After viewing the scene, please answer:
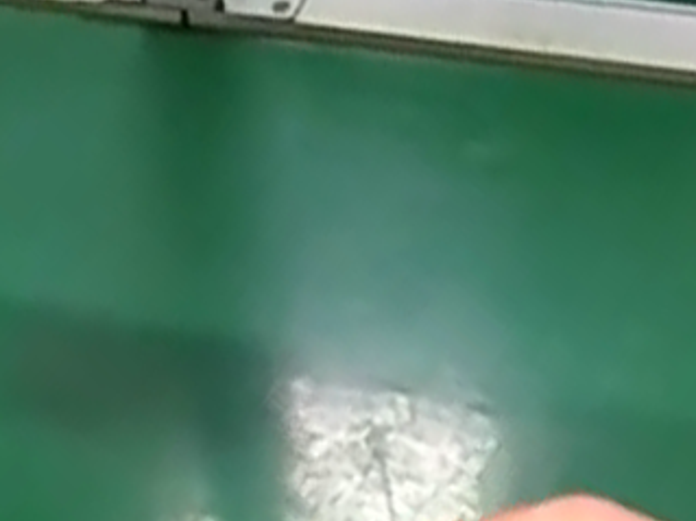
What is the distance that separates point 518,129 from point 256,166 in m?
0.106

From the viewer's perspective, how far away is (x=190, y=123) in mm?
664

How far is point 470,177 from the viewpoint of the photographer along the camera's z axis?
0.638m

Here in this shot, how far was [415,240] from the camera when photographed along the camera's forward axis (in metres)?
0.621

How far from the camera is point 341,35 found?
27.08 inches

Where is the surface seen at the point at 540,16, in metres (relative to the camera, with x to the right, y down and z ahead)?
(0.080, -0.102, 0.674)

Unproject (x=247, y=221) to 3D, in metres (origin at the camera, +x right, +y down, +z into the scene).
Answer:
(-0.039, -0.015, 0.622)

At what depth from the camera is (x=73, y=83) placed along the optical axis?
2.231 ft

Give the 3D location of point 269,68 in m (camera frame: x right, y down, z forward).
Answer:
(-0.033, -0.082, 0.686)

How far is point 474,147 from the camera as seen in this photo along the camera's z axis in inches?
25.47

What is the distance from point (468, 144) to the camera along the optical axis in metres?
0.648

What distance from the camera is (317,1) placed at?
0.695 m

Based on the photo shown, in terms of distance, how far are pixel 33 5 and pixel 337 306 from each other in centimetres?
22.7

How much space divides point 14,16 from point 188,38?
0.080 meters

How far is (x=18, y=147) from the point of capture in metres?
0.651

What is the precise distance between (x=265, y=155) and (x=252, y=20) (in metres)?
0.072

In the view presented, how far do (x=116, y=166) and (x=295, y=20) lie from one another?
106 millimetres

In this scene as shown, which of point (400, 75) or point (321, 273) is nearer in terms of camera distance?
point (321, 273)

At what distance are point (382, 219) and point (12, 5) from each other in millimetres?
210
